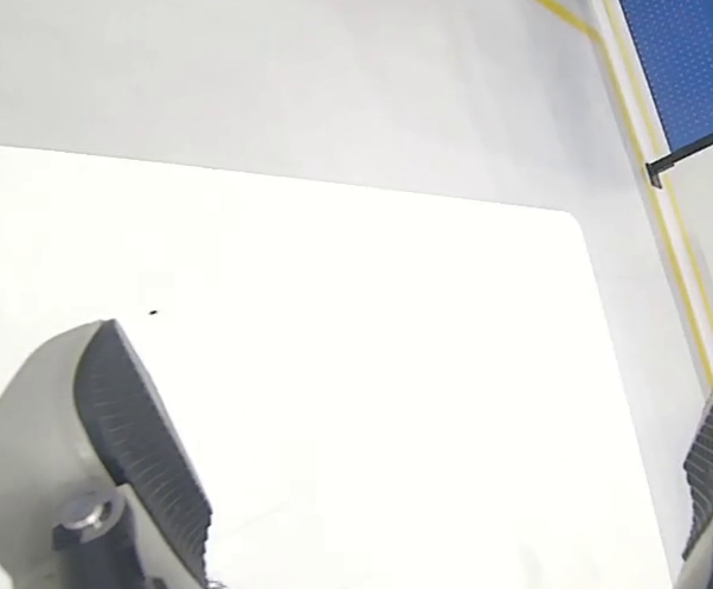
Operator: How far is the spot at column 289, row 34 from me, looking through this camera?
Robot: Looking through the camera, the spot at column 289, row 34 is about 152.7 centimeters away.
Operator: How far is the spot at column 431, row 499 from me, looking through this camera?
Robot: Looking through the camera, the spot at column 431, row 499 is about 43.7 centimeters away.
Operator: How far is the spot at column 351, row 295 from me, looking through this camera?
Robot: Looking through the camera, the spot at column 351, row 295 is about 44.7 centimeters away.
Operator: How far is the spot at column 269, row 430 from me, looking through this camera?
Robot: Looking through the camera, the spot at column 269, row 430 is about 36.9 centimeters away.
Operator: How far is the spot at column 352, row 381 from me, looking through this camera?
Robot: Looking through the camera, the spot at column 352, row 381 is about 42.4 centimeters away.
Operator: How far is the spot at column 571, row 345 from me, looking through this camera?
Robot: Looking through the camera, the spot at column 571, row 345 is about 64.7 centimeters away.
